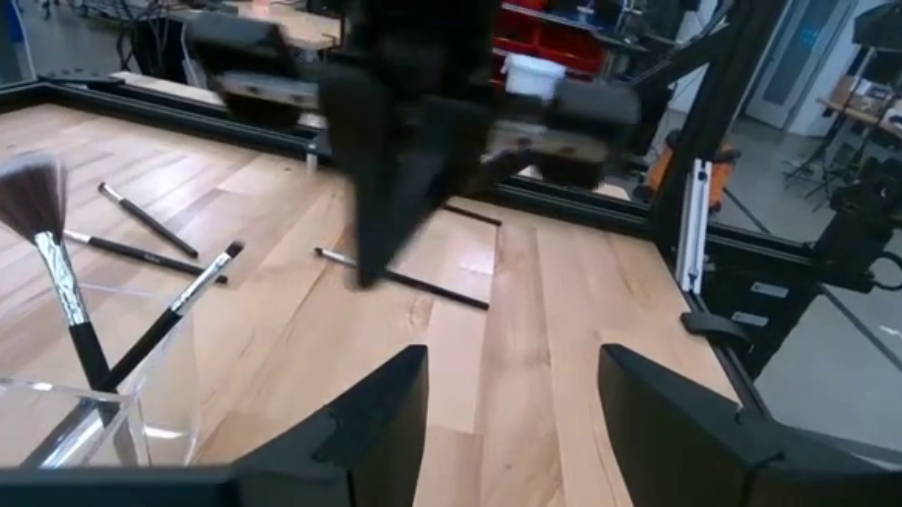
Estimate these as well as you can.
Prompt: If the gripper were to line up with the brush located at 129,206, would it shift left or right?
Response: Left.

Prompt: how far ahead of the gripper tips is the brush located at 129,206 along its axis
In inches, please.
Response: Approx. 12.1 in.

